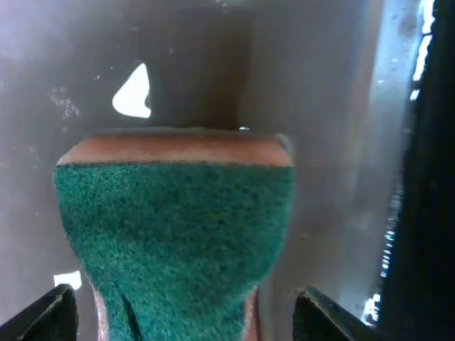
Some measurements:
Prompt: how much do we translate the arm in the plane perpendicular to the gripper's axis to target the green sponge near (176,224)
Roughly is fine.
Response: Left: 1 millimeter and up: 25 millimeters

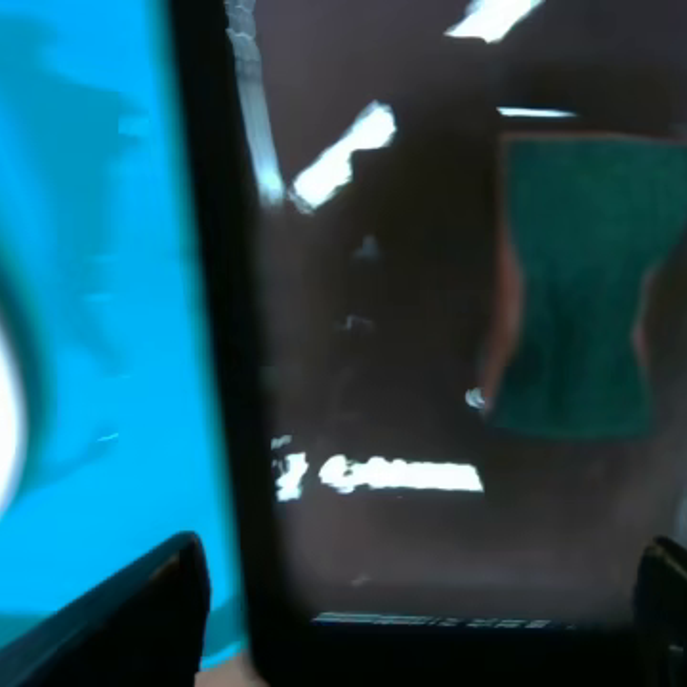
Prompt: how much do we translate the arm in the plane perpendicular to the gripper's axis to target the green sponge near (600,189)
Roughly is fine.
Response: Right: 50 millimeters and up: 38 millimeters

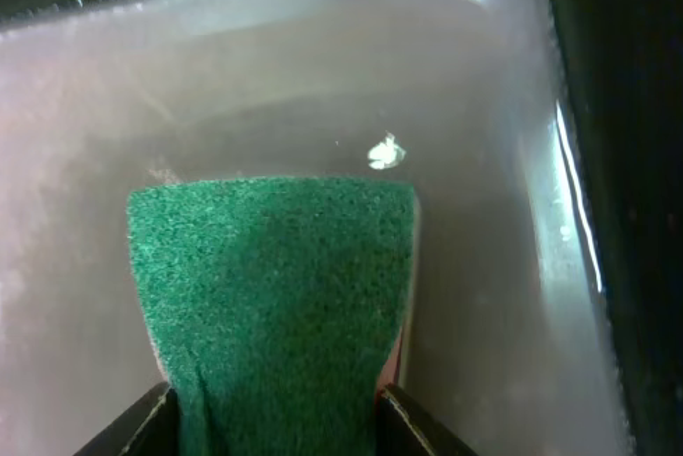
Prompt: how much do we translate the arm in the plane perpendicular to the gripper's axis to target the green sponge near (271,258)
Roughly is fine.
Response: Left: 0 millimeters and up: 33 millimeters

